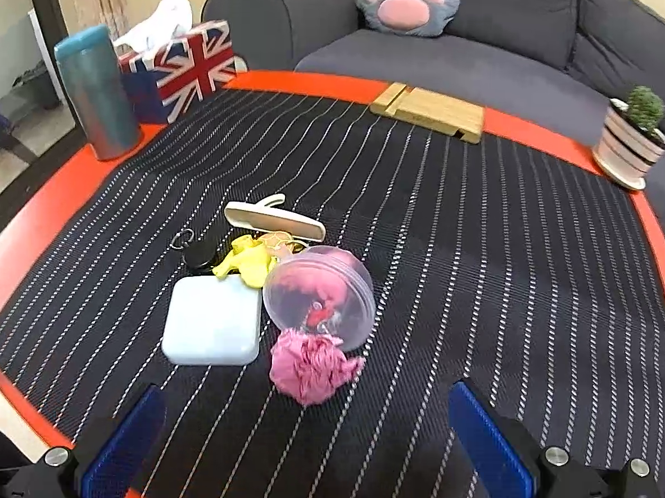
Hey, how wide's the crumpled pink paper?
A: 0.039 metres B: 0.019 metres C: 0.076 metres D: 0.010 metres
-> A
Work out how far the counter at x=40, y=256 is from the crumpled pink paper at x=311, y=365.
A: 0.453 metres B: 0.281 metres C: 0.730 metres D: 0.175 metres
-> B
